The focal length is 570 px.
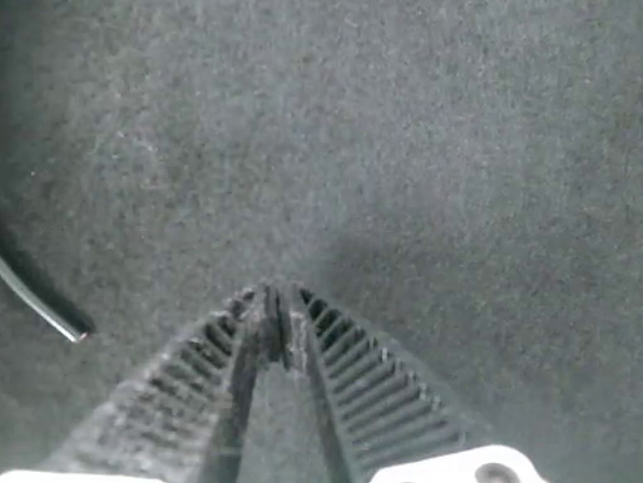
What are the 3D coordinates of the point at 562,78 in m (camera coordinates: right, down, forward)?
(0.063, -0.043, 0.149)

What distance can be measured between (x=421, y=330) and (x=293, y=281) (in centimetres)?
3.5

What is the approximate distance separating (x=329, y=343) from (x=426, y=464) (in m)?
0.037

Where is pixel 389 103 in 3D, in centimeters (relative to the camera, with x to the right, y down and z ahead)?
(1.8, -3.6, 14.8)

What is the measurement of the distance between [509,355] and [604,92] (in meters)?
0.074

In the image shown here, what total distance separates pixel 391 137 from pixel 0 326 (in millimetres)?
111

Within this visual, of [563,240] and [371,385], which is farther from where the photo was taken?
[563,240]

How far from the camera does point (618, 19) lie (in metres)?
0.149

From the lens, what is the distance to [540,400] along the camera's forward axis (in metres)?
0.149

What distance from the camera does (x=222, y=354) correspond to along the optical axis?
0.103 m

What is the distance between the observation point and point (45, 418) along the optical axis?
14.7cm

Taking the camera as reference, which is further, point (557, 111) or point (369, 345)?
point (557, 111)

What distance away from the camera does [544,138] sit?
14.9 cm

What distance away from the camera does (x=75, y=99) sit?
14.7 centimetres

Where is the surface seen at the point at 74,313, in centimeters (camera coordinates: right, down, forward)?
(-6.3, 1.8, 14.7)

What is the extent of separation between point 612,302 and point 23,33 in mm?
168

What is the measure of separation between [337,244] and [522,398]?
2.44 inches

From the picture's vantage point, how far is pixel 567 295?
5.85 inches

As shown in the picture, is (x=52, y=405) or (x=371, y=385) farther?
(x=52, y=405)

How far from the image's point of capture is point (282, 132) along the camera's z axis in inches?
5.82

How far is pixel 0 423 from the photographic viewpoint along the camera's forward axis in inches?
5.79
